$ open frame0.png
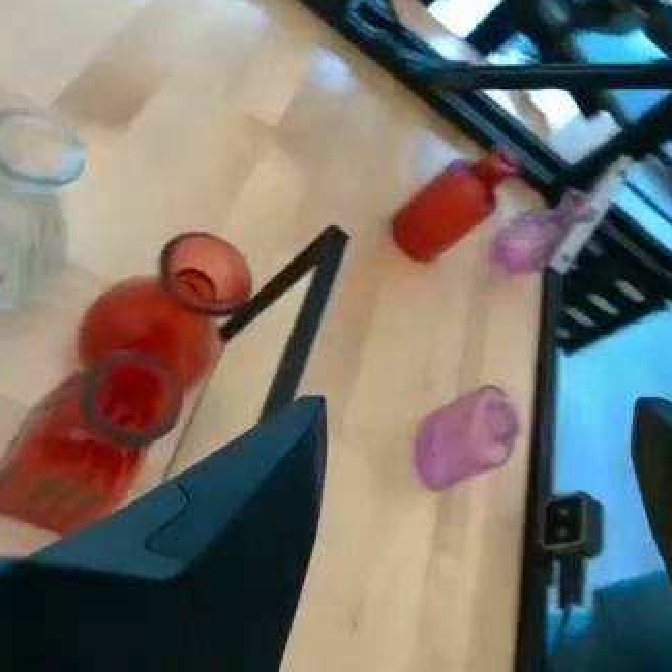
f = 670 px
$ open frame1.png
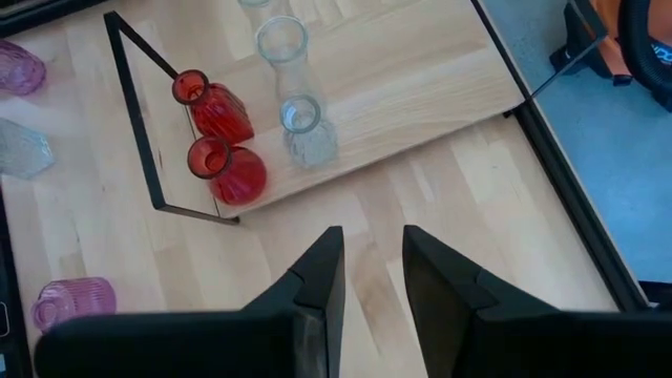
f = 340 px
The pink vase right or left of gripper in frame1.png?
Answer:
left
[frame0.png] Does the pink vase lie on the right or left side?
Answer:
right
